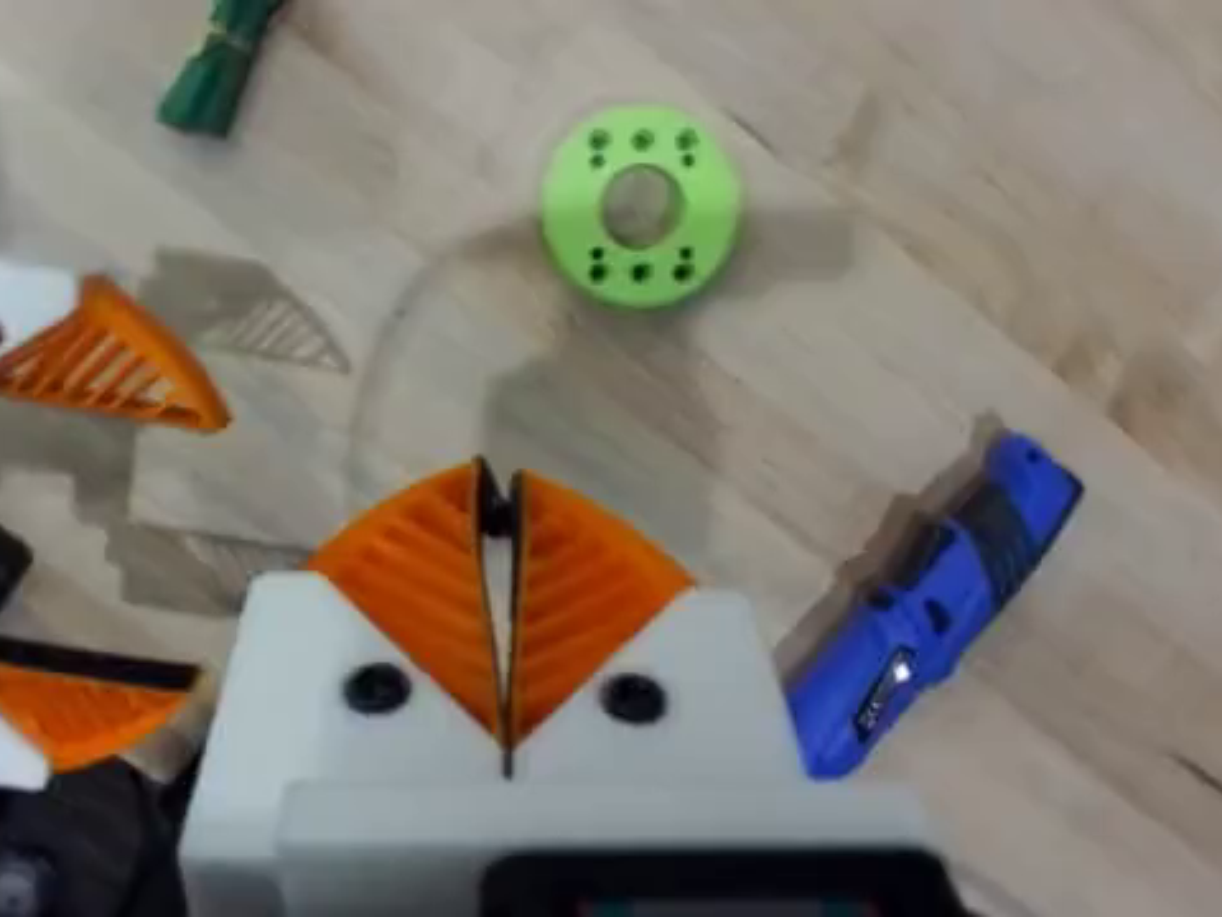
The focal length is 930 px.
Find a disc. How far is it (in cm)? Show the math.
Pixel: (632, 271)
Endpoints: (568, 136), (710, 279)
Apparent span = sqrt((710 - 568)^2 + (279 - 136)^2) = 202 px
Physical span: about 9.0 cm
Distance = focal length * physical span / apparent span = 930 * 9.0 / 202 = 41.4 cm
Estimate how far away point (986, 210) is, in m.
0.43
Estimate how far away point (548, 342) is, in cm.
44.8
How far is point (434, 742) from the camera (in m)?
0.13
